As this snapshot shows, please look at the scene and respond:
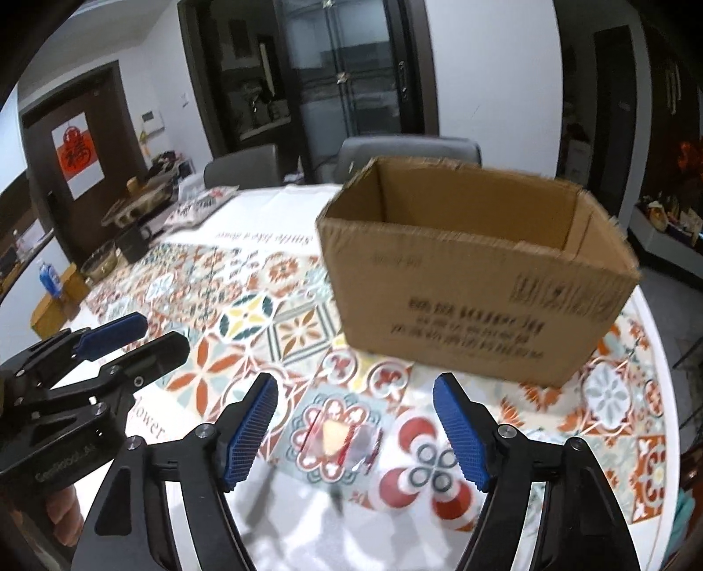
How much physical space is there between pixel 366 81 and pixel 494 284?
144.0 centimetres

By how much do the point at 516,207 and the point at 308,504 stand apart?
1.120 ft

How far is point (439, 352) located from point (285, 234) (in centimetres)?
37.4

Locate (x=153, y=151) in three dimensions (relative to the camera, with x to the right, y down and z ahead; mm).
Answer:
(-1672, -1252, 1505)

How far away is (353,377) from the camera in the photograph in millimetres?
259

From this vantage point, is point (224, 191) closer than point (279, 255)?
No

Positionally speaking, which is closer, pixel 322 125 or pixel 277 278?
pixel 277 278

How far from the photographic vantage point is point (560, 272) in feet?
0.41

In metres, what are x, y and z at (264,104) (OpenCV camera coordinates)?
(-1.058, -2.305, 2.398)

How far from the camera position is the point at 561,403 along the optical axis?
0.635ft

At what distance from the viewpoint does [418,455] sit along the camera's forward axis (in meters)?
0.19

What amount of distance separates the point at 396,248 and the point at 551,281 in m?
0.10

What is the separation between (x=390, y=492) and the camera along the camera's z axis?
0.17 metres

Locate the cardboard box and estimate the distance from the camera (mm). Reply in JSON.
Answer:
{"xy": [475, 281], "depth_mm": 158}

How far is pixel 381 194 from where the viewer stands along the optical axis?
0.946 feet

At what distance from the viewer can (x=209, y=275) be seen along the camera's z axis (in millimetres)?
436

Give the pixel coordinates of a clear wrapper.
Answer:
(336, 439)

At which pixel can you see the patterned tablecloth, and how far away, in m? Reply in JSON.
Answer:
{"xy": [286, 316], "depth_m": 0.332}

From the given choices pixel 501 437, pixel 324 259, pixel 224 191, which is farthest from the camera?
pixel 224 191

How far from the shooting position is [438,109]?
965mm
